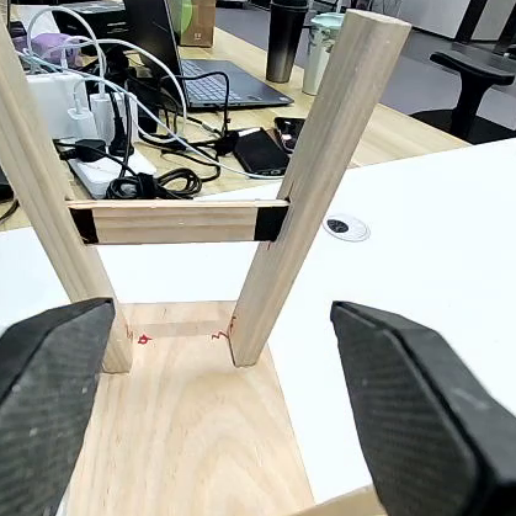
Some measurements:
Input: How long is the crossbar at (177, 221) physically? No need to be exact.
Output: About 12cm
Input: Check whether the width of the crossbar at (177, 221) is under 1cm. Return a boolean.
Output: False
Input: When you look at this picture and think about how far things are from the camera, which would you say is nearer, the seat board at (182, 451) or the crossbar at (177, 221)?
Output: The crossbar
